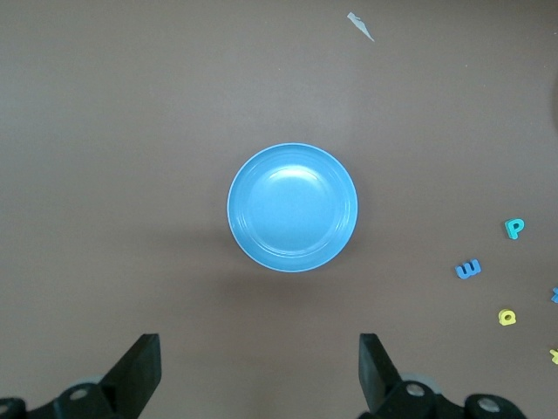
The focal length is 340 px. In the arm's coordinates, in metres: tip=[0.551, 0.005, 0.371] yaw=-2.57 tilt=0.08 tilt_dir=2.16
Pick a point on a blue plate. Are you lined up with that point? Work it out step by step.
Blue plate: at (291, 205)
Where the gripper would land: (274, 213)
Offset right in the picture ≈ 0.026 m
Offset up in the picture ≈ 0.012 m
Picture right, in the arm's axes = (cos(yaw), sin(yaw)) = (cos(-2.57), sin(-2.57)) = (-0.841, -0.541)
Picture up, in the arm's axes = (-sin(yaw), cos(yaw)) = (0.541, -0.841)
Move = offset right × picture right + offset up × picture up = 0.026 × (-0.841, -0.541) + 0.012 × (0.541, -0.841) = (-0.015, -0.024) m
Target = tip + move = (0.551, 0.005) + (-0.015, -0.024) = (0.536, -0.019) m
Distance to move = √((-0.015)² + (-0.024)²) = 0.028 m
Lined up (within 0.02 m)? 0.028 ≥ 0.02, so no
